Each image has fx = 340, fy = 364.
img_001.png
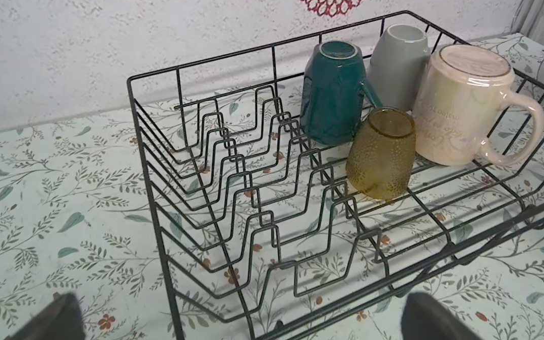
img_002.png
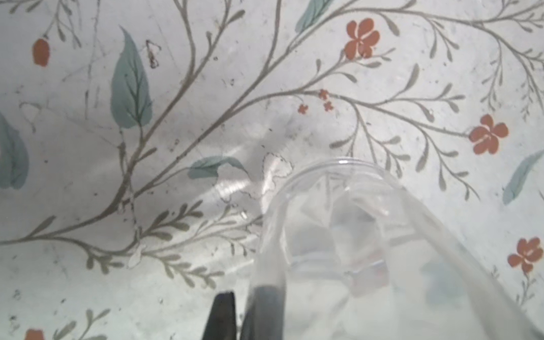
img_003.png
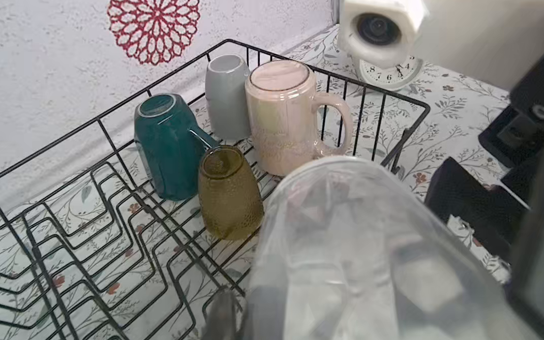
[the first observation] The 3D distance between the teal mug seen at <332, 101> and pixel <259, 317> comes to 238 mm.
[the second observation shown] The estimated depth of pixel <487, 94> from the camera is 146 mm.
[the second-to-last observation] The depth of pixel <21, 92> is 105 mm.
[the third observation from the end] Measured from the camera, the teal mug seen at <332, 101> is 418 mm away.
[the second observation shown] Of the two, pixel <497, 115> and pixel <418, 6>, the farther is pixel <497, 115>.
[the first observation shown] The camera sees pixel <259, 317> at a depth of 343 mm.
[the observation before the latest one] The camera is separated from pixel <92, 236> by 125 mm.
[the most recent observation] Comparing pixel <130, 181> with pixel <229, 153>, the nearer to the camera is pixel <229, 153>.
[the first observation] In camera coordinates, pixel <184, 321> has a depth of 340 mm.
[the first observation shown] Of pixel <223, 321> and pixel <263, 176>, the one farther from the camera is pixel <263, 176>.
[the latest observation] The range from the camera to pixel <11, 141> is 477 mm.
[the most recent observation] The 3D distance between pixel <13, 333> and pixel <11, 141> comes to 249 mm.
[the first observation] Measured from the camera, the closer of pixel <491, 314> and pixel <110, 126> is pixel <491, 314>.
